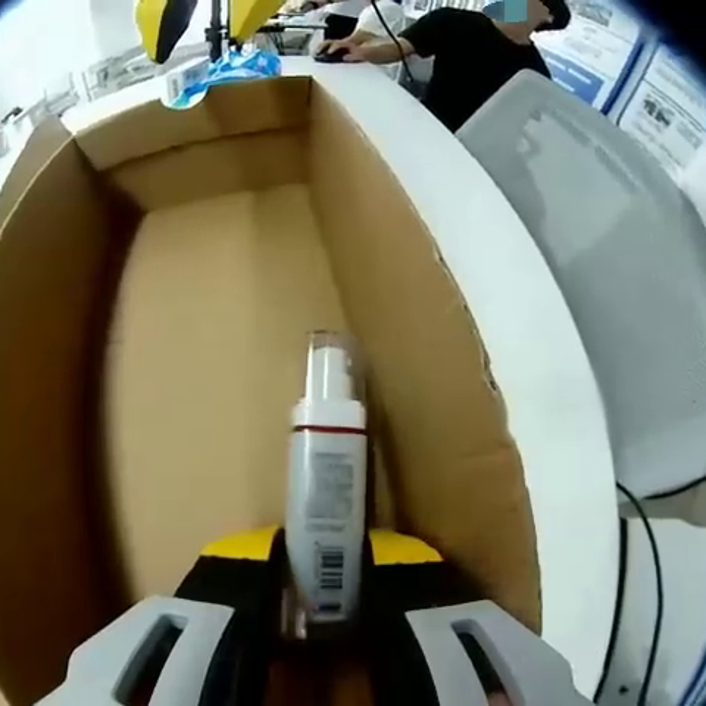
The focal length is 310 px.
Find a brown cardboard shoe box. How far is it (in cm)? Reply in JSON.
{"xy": [165, 253], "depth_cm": 16.7}
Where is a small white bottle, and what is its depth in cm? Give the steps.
Location: (328, 418)
Endpoints: (288, 477), (365, 479)
Apparent size = √((365 - 288)² + (479 - 477)²) = 77 px
Actual size ≈ 2.6 cm
Depth = focal length × actual size / apparent size = 310 × 2.6 / 77 = 10.5 cm
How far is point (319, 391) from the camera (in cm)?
11.4
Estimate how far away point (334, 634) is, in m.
0.077
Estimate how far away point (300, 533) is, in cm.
9.3
